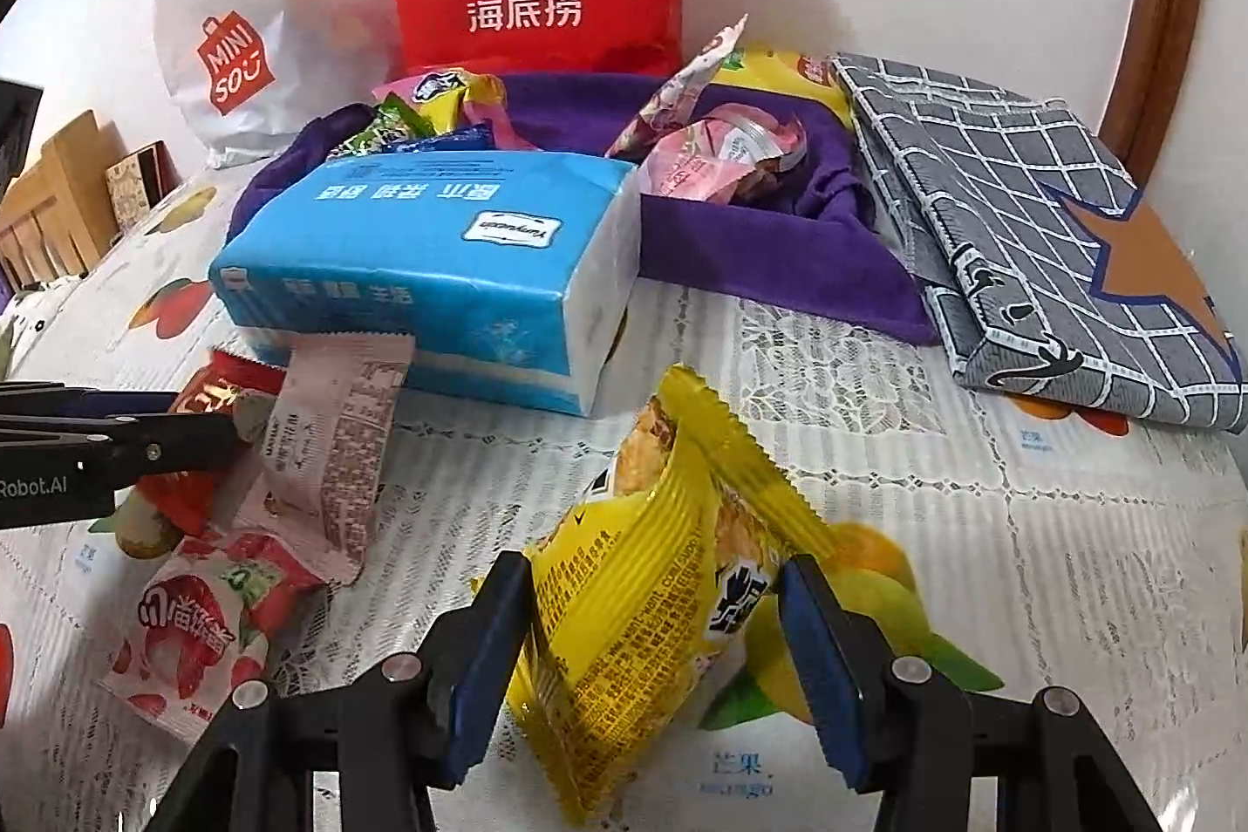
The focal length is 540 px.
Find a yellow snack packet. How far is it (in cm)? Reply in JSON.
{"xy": [662, 560], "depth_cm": 8.7}
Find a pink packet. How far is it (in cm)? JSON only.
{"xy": [332, 414], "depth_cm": 14.1}
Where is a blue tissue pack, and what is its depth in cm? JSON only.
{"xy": [507, 261], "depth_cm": 13.7}
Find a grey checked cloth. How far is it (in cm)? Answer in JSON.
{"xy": [1011, 214], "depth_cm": 25.1}
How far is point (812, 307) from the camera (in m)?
0.212
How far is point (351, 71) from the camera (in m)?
0.327
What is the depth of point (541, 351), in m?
0.149
